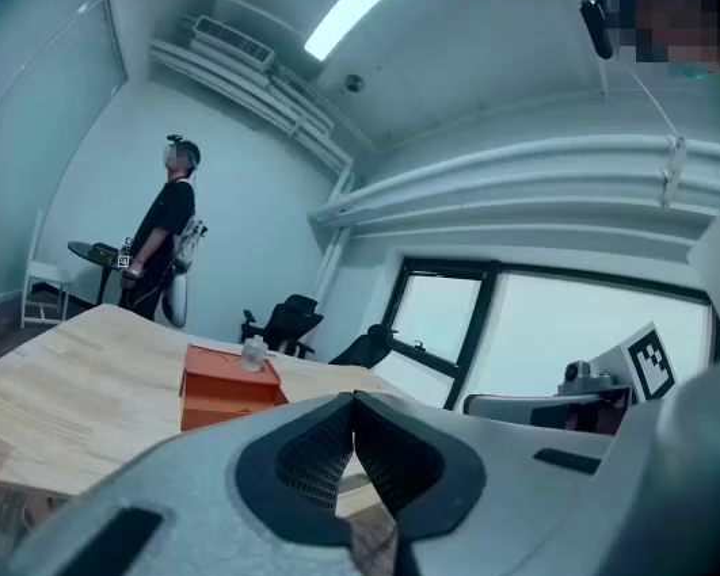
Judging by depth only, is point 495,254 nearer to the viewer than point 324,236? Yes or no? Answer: Yes.
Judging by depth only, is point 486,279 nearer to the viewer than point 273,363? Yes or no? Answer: No.
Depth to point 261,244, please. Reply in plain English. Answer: From where the picture was taken, point 261,244 is about 219 cm away.
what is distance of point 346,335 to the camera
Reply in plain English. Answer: Point 346,335 sits 201 cm from the camera.
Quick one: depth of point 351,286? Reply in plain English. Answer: The camera sees point 351,286 at a depth of 222 cm.
